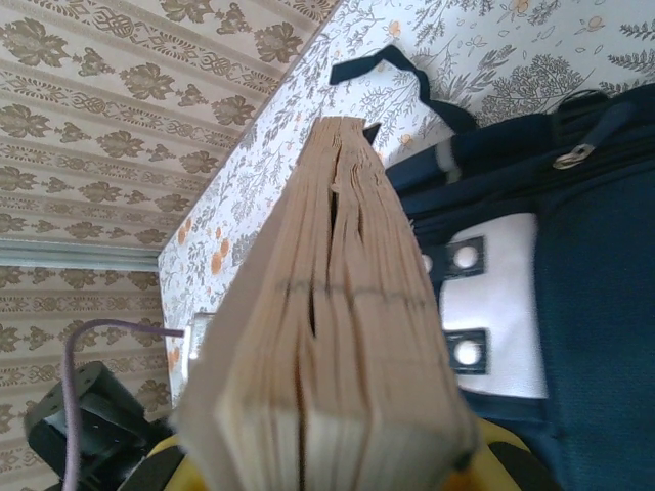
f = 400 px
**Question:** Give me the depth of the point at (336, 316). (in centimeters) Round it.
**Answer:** I'd estimate 6 centimeters.

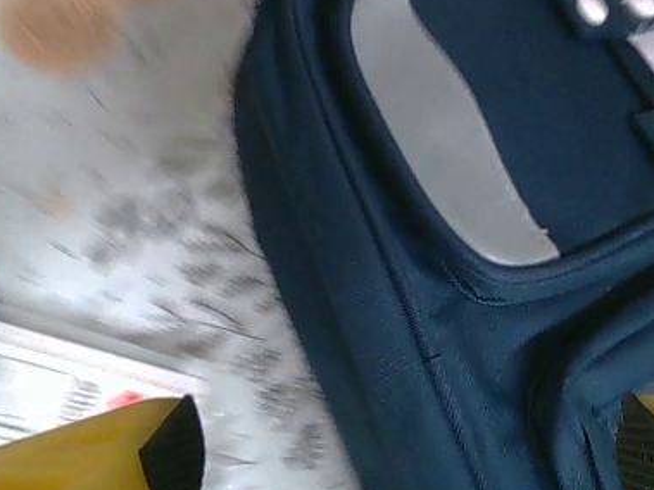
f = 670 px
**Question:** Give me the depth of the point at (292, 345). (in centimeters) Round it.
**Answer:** I'd estimate 28 centimeters.

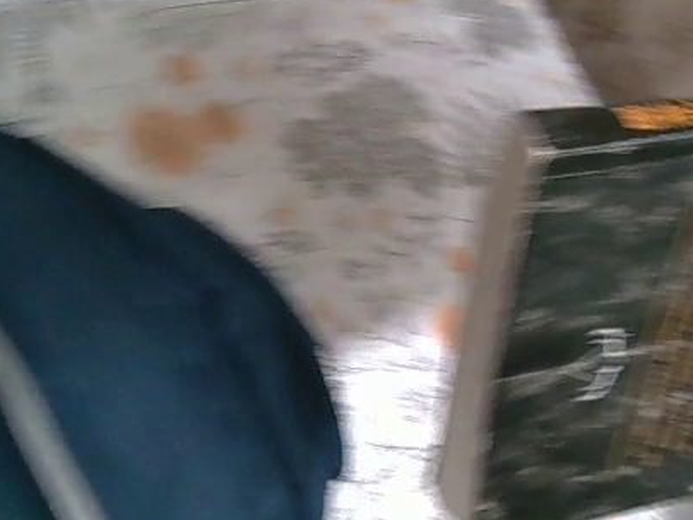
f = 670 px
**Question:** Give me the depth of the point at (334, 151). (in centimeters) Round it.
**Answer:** I'd estimate 46 centimeters.

